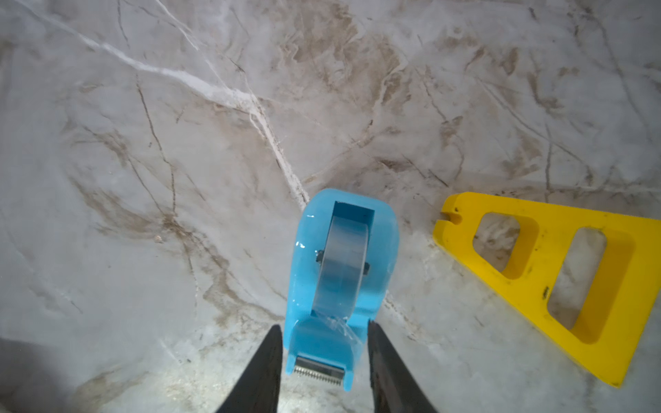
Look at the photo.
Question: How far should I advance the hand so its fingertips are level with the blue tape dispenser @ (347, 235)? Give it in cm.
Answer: Approx. 3.3 cm.

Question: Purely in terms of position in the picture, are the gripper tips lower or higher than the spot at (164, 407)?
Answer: Higher.

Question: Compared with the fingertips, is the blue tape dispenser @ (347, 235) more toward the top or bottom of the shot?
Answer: Top.

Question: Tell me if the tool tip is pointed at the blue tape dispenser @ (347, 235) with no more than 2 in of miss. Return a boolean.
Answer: True

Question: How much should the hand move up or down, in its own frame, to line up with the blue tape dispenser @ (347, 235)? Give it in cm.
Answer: 2.5 cm up.

